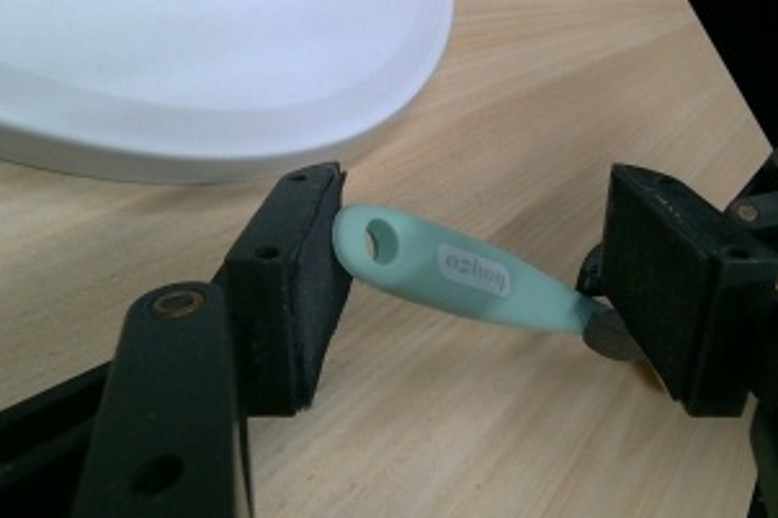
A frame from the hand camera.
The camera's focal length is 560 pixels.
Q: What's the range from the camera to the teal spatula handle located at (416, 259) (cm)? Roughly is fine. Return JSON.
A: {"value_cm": 9}
